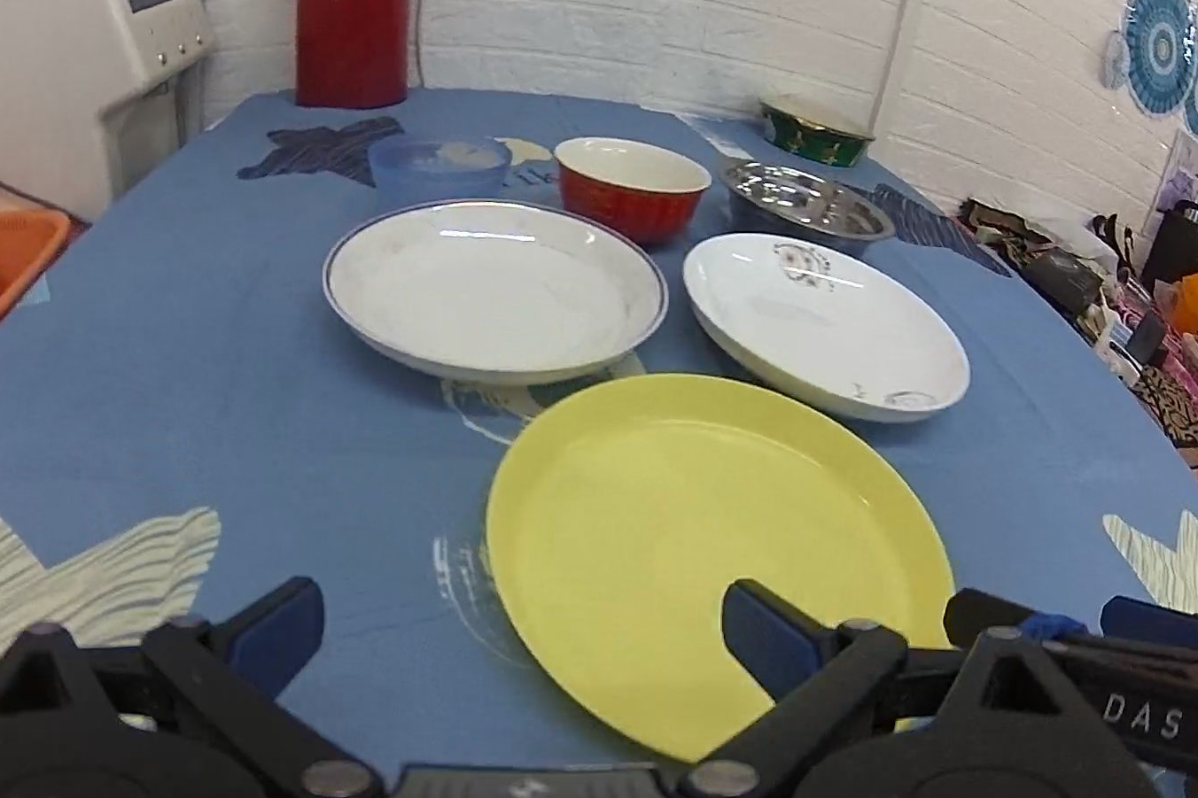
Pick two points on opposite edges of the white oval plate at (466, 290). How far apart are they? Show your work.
Physical size ≈ 18.2 cm
Edge pixels: (324, 283), (666, 301)
Apparent size = √((666 - 324)² + (301 - 283)²) = 342 px
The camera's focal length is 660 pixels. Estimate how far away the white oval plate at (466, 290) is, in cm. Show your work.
Depth = focal length · physical size / apparent size = 660 · 18.2 / 342 = 35.1 cm
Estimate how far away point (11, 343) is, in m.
0.33
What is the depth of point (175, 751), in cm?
5.7
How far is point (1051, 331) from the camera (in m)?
0.47
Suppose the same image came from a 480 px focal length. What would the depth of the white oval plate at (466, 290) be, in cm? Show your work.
Depth = focal length · physical size / apparent size = 480 · 18.2 / 342 = 25.5 cm
